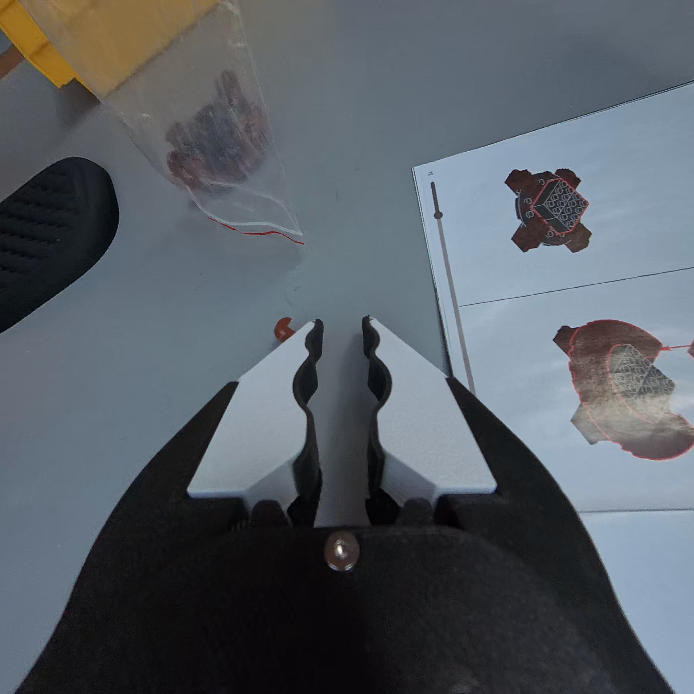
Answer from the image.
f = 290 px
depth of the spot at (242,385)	3.7 in
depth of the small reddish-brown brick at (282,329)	7.0 in
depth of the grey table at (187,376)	7.5 in
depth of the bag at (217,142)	4.1 in
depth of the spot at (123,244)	9.5 in
